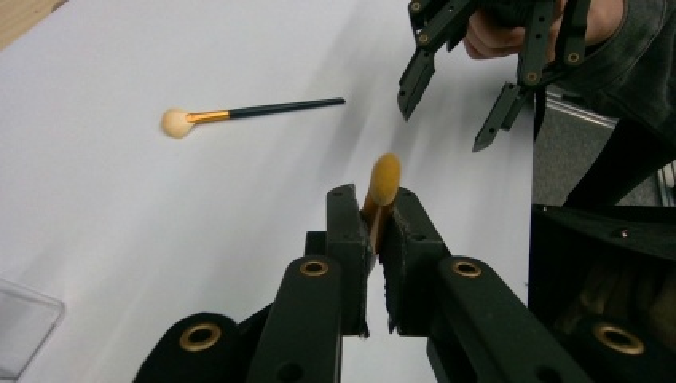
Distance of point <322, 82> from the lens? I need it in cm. 34.6
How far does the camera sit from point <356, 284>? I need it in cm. 8.3
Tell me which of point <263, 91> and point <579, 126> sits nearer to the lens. point <263, 91>
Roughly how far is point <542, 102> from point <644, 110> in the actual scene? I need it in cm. 9.5
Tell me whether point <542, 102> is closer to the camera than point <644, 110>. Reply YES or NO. NO
